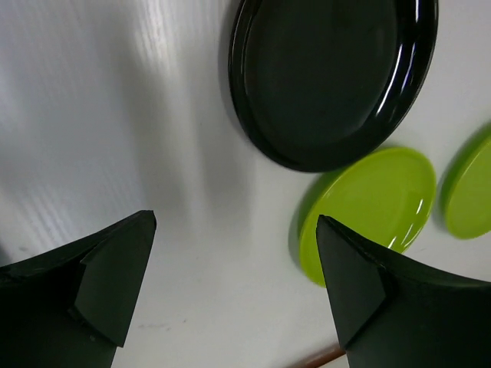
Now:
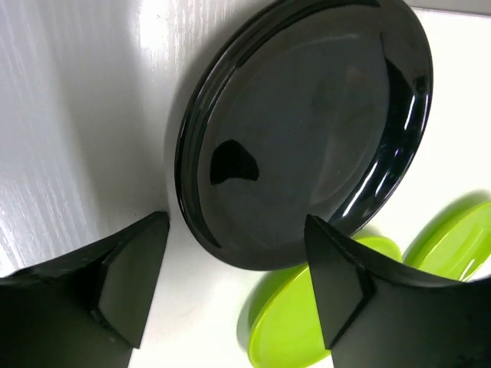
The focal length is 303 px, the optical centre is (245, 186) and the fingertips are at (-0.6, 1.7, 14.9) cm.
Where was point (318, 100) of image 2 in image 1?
[337, 18]
